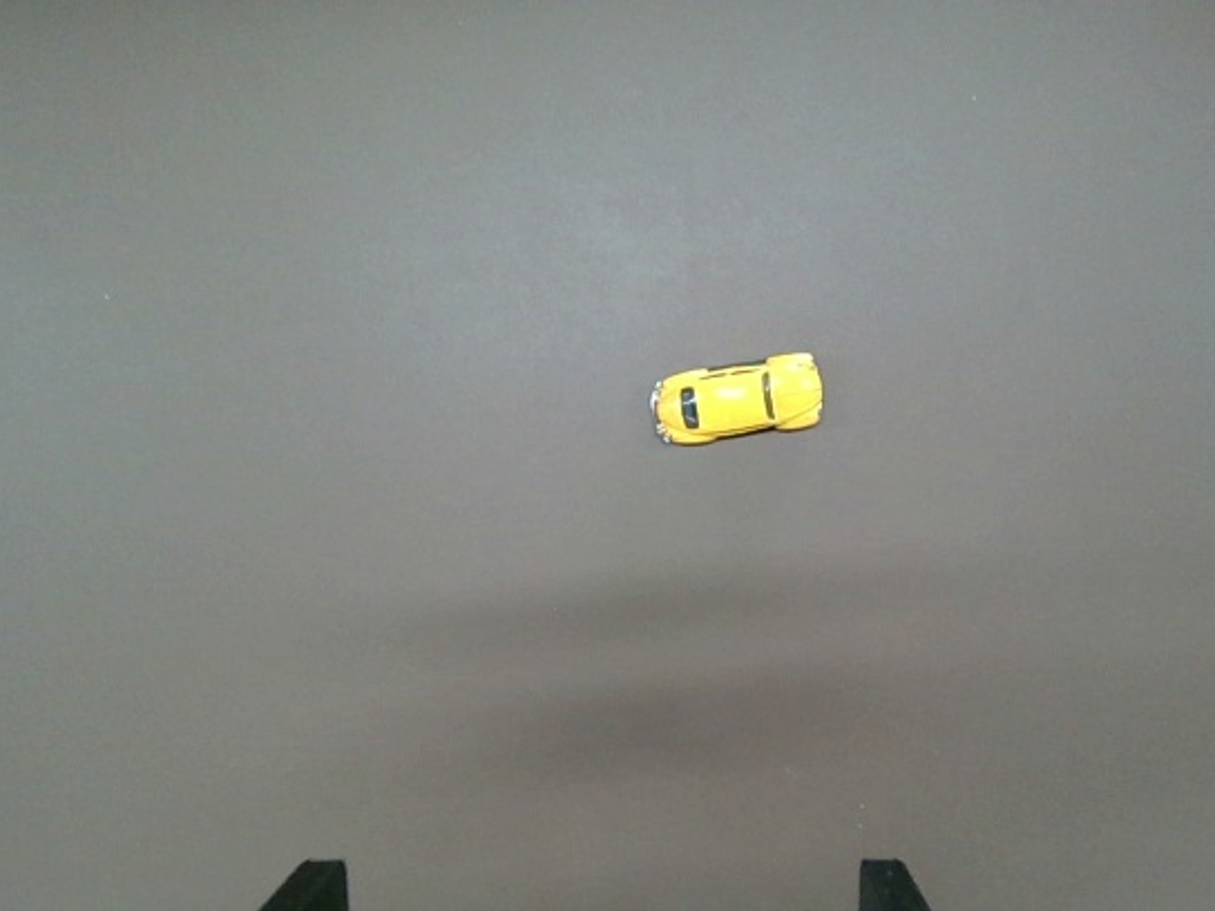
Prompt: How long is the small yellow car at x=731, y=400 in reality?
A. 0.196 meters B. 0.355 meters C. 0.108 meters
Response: C

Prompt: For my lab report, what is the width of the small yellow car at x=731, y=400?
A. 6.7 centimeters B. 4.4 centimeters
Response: B

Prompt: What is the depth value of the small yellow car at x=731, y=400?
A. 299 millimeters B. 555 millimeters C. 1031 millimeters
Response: B

